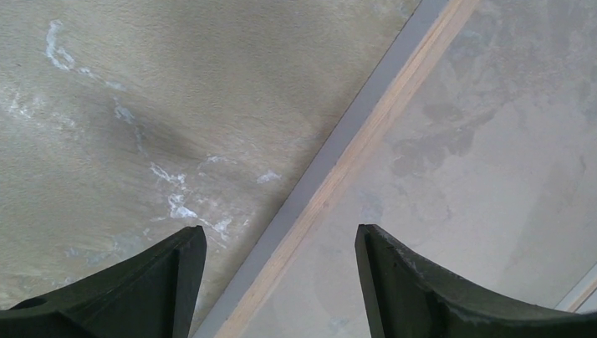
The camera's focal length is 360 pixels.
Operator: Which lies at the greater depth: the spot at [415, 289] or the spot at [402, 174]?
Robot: The spot at [402, 174]
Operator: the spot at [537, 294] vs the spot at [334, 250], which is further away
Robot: The spot at [537, 294]
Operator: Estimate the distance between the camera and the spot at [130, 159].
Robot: 16.8 cm
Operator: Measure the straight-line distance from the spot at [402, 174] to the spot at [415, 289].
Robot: 14.2 cm
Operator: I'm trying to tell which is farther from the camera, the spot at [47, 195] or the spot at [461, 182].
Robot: The spot at [461, 182]
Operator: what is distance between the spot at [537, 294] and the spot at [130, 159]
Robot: 35.6 cm
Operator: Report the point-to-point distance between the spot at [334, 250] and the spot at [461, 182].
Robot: 9.6 cm
